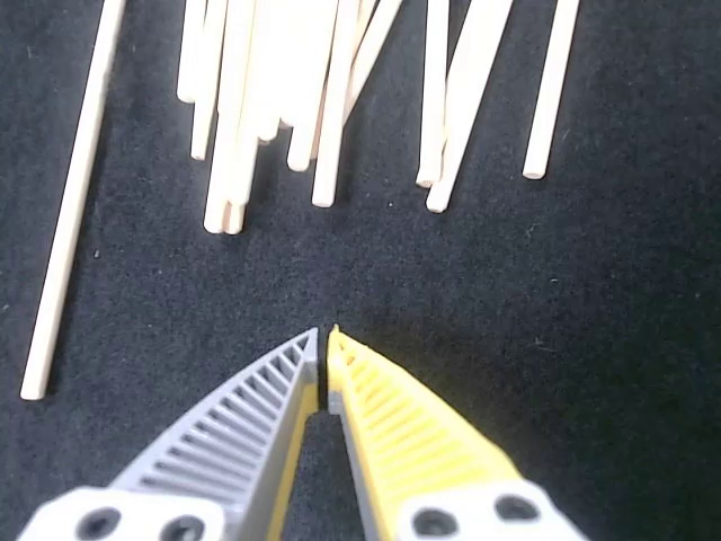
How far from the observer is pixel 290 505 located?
14.0 centimetres

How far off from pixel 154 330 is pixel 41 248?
4.4cm

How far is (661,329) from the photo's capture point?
139 millimetres

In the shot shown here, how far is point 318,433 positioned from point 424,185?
7.6 centimetres

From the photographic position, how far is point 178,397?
0.479 ft

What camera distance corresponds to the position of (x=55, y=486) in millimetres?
145

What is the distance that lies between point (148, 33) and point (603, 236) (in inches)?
5.92

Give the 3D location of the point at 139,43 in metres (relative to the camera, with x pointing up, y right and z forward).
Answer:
(0.070, -0.066, 0.162)

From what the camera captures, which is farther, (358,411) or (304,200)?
(304,200)

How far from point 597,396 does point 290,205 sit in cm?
10.0

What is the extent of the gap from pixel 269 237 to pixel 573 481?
10.6 centimetres

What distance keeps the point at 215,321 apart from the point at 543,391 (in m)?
0.093

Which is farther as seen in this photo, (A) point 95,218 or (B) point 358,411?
(A) point 95,218

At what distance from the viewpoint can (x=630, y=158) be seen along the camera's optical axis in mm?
146

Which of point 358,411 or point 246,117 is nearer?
point 358,411

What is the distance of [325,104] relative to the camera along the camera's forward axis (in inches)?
5.95

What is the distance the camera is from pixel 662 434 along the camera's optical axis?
13.5 cm

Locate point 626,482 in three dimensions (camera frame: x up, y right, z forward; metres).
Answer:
(-0.057, 0.073, 0.134)

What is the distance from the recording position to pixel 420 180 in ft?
0.483

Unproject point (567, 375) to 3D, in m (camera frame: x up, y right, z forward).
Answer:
(-0.030, 0.059, 0.139)

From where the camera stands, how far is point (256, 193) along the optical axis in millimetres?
153
